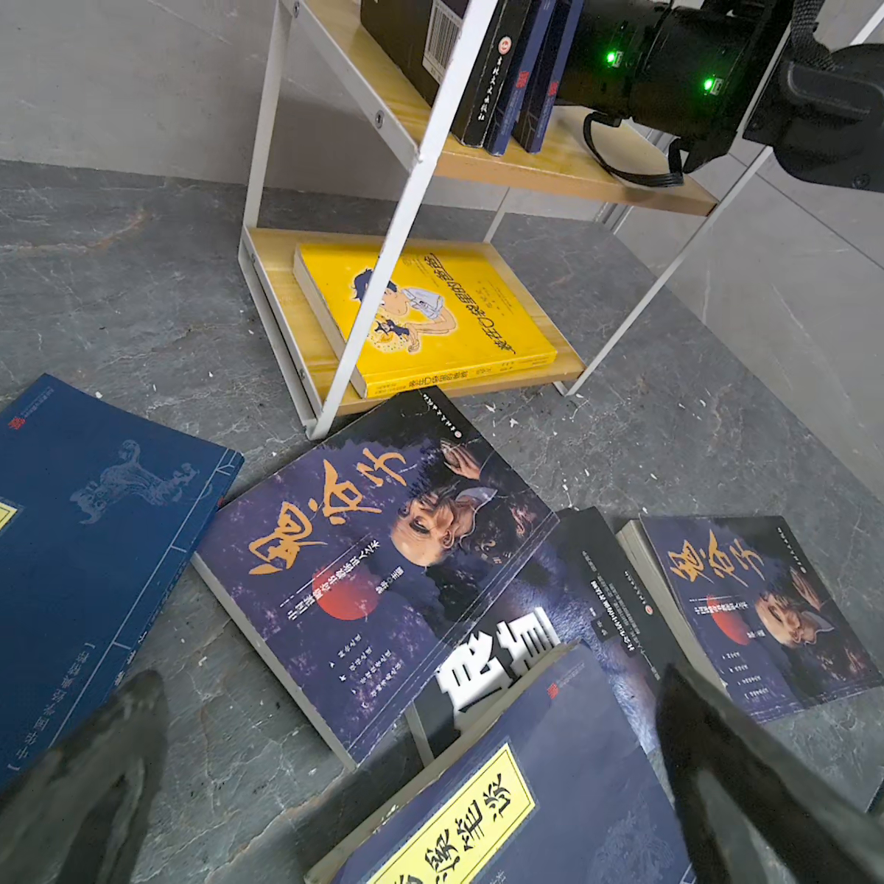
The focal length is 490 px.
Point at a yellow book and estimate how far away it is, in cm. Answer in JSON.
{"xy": [451, 329], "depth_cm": 42.6}
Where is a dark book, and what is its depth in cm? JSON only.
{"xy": [359, 560], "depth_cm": 29.2}
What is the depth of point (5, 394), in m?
0.305
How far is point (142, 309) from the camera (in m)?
0.383
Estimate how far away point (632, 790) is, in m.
0.274
